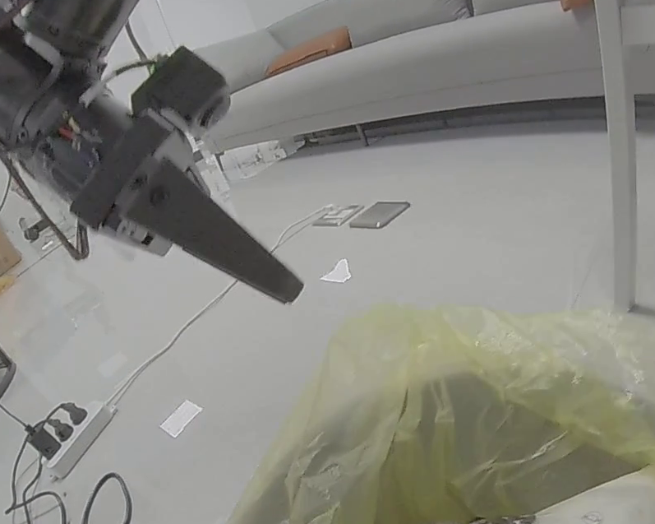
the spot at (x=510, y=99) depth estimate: 50.8 in
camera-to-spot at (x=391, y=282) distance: 31.4 in
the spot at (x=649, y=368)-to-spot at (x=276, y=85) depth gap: 75.9 in
